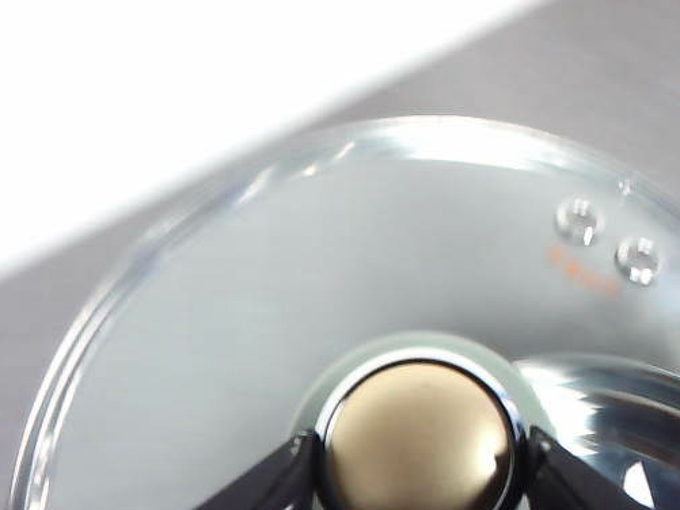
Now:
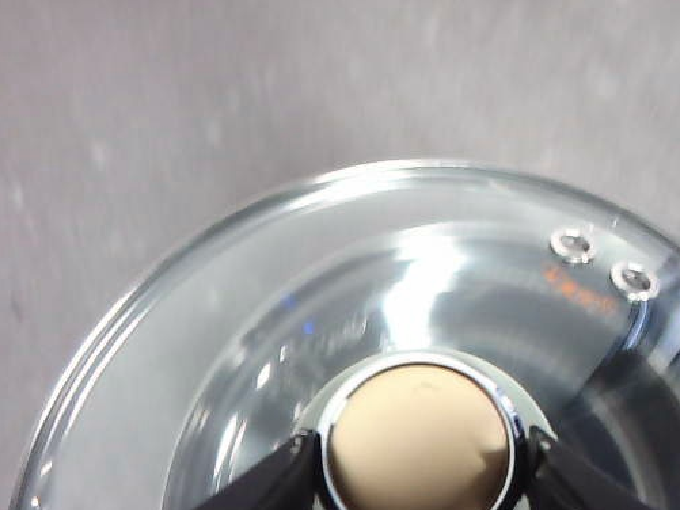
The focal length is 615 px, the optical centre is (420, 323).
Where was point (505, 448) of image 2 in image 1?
moved
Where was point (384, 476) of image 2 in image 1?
moved
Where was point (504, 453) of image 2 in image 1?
moved
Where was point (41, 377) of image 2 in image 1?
hidden
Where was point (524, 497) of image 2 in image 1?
on the gripper
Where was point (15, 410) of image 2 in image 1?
hidden
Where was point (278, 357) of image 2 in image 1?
hidden
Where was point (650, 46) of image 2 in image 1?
out of view
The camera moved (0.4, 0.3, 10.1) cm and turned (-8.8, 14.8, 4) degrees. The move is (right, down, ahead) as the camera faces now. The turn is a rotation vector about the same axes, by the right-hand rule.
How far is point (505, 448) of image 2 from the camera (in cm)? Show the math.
Same point in image 1: it moved, so can't triangulate
Depth by eye: about 11.8 cm
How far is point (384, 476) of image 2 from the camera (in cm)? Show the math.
Same point in image 1: it moved, so can't triangulate
Depth by eye: about 11.7 cm
